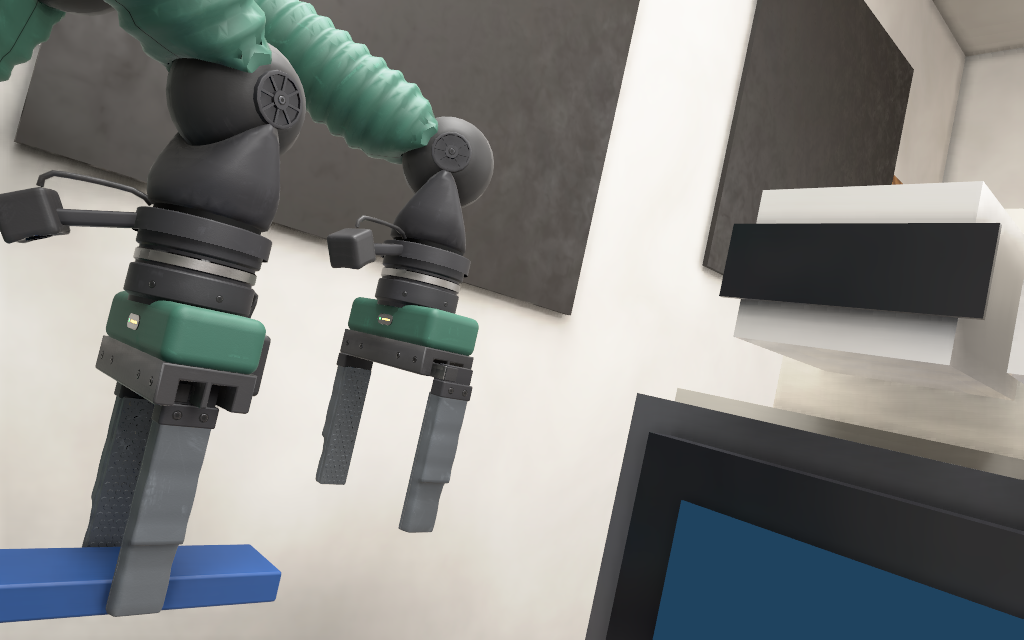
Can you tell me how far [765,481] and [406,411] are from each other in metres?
0.783

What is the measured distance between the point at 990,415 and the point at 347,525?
0.838 m

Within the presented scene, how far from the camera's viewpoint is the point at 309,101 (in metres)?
0.510

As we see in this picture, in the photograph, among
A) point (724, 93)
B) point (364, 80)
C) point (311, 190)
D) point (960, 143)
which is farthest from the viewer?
point (960, 143)

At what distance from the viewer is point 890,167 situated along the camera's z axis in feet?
7.109

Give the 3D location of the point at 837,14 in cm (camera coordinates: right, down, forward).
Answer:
(86.9, -81.6, 182.6)

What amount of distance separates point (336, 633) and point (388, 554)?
0.131m

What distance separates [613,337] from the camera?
137.2 cm

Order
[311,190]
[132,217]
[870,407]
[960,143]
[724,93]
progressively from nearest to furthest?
[132,217]
[870,407]
[311,190]
[724,93]
[960,143]

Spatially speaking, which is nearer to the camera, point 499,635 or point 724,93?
point 499,635

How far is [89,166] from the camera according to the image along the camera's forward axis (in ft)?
2.456

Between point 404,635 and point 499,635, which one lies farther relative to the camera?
point 499,635

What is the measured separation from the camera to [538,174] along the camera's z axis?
1167 mm

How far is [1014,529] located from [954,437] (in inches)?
6.23

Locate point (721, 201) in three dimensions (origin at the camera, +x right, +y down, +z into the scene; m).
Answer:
(0.474, -0.268, 1.548)

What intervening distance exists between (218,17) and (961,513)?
408mm

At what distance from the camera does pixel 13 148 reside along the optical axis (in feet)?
2.306

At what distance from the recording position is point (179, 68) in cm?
35.5

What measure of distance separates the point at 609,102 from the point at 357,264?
3.051 ft

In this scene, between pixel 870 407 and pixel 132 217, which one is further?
pixel 870 407

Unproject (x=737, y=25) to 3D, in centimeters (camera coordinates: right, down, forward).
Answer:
(51.1, -66.8, 155.1)

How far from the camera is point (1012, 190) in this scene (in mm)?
2380

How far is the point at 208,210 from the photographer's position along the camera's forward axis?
0.351 m
